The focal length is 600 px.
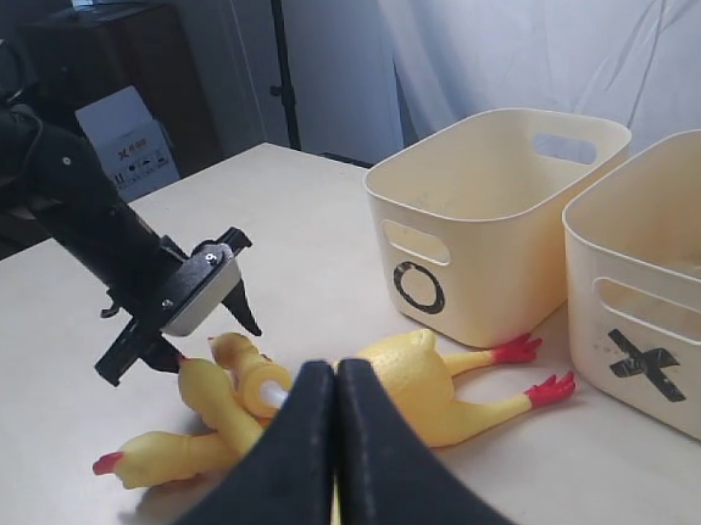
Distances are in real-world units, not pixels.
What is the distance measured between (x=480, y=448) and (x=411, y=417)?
6.2cm

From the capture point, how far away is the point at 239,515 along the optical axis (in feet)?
0.22

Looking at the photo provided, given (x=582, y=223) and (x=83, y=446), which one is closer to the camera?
(x=582, y=223)

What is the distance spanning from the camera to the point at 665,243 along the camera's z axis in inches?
23.68

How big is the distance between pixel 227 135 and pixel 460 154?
161.6 cm

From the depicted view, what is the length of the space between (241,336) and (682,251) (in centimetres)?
44.5

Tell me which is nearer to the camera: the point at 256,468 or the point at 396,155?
the point at 256,468

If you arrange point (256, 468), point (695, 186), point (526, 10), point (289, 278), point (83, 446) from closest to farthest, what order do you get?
point (256, 468), point (83, 446), point (695, 186), point (289, 278), point (526, 10)

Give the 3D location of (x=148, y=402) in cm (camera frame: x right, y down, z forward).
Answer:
(-19.1, 13.2, 56.9)

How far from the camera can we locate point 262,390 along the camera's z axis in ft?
1.42

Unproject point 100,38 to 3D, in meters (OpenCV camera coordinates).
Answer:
(-0.759, -0.682, 1.801)

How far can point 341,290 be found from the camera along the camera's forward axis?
67.9cm

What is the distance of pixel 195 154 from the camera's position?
2.11 m

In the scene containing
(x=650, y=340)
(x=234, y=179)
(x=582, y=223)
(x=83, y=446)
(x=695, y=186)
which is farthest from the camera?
(x=234, y=179)

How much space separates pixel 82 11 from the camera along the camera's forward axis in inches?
82.75

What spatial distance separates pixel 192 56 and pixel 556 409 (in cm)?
189.4

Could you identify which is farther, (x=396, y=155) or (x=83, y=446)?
(x=396, y=155)

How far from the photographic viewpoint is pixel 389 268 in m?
0.59

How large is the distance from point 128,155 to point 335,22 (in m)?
0.76

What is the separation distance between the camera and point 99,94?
197.6 centimetres

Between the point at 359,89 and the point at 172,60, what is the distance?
0.87 m

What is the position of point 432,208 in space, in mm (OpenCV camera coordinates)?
(91, -60, 667)

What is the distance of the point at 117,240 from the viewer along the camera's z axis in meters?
0.43
